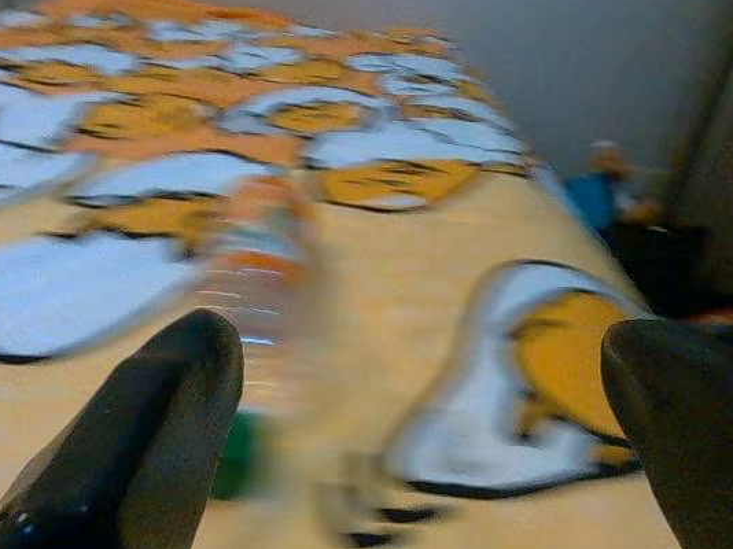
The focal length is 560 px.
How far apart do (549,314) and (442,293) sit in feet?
0.182

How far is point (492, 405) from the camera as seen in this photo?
0.758ft

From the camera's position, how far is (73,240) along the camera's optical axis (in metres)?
0.332

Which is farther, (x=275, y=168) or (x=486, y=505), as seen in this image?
(x=275, y=168)

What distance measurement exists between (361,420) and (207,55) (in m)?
0.787

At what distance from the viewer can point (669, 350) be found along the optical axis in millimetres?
82

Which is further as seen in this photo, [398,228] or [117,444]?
[398,228]

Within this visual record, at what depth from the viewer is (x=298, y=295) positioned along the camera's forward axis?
27.7 centimetres

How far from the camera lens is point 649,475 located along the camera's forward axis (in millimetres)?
87

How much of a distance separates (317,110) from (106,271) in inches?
14.15

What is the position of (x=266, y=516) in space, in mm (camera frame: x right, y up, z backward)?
(-34, -83, -190)

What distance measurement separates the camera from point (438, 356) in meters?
0.254

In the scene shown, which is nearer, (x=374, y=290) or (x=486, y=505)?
(x=486, y=505)

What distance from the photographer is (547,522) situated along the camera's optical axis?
0.628 feet

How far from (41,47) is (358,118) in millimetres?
607

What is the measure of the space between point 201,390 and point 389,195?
1.077 ft

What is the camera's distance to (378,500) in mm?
196

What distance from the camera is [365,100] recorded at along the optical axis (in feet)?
2.132

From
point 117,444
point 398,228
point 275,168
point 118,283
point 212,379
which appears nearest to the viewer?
point 117,444

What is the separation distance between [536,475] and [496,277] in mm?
124

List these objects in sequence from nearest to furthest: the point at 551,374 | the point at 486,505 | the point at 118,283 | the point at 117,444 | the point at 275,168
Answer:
1. the point at 117,444
2. the point at 486,505
3. the point at 551,374
4. the point at 118,283
5. the point at 275,168

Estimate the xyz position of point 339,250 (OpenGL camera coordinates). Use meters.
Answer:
(-0.015, 0.013, -0.331)

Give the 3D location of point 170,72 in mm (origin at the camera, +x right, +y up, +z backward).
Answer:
(-269, 279, -785)
